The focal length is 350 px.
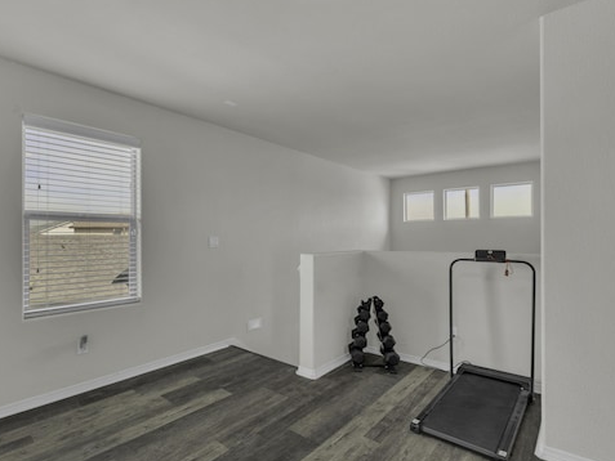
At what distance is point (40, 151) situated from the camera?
259cm

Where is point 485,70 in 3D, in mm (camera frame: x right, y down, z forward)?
(1398, -1281, 2998)

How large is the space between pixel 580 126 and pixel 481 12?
0.87m

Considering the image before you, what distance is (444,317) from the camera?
354cm

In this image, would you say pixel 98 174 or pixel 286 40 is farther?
pixel 98 174

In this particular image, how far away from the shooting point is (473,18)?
2273 mm

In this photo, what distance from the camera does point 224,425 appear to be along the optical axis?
7.79 feet

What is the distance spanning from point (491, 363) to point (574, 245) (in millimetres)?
1593

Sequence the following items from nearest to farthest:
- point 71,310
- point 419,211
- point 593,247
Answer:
point 593,247
point 71,310
point 419,211

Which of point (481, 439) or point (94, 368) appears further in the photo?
point (94, 368)

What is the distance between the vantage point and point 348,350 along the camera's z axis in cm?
365

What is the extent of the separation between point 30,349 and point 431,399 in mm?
3191

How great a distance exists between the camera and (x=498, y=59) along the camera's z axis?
283 centimetres

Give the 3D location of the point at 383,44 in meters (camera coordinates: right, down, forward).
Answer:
(0.51, -1.28, 2.51)

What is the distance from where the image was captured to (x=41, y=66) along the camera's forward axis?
8.25ft

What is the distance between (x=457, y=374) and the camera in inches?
127

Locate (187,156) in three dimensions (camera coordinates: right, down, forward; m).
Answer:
(-1.32, -0.80, 3.68)

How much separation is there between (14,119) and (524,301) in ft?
14.2

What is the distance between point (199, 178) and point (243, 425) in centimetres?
254

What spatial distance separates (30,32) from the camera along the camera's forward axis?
209 centimetres

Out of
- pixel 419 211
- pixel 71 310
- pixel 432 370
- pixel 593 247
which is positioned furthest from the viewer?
pixel 419 211

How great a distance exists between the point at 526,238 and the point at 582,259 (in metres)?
5.31

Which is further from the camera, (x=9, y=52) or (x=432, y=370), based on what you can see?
(x=432, y=370)
